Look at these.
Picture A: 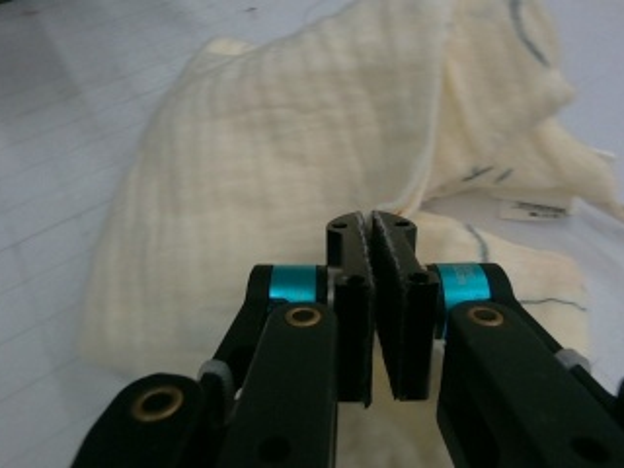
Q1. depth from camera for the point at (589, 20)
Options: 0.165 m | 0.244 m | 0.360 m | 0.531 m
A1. 0.244 m

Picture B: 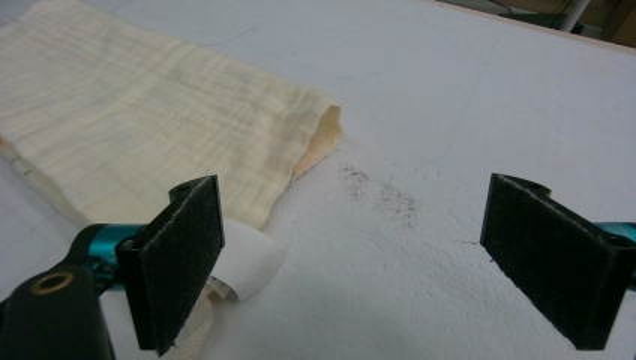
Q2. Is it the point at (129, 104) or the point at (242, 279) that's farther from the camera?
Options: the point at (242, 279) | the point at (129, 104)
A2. the point at (129, 104)

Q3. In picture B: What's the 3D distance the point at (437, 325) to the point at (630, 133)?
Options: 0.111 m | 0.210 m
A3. 0.210 m

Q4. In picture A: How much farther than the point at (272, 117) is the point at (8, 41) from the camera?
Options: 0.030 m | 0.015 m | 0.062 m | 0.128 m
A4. 0.128 m

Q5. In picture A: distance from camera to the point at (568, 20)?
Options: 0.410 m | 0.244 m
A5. 0.244 m

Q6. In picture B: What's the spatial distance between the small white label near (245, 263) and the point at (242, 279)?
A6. 0.007 m

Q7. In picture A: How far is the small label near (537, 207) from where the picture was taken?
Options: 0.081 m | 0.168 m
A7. 0.168 m

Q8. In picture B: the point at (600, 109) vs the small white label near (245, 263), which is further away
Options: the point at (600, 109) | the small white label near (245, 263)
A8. the point at (600, 109)

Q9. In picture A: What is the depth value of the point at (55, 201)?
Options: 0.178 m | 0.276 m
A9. 0.178 m

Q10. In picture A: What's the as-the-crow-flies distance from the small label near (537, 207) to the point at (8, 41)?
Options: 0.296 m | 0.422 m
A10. 0.296 m

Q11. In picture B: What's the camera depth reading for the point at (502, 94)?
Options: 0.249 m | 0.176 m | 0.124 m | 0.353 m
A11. 0.249 m

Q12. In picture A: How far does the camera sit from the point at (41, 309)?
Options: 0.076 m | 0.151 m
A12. 0.151 m

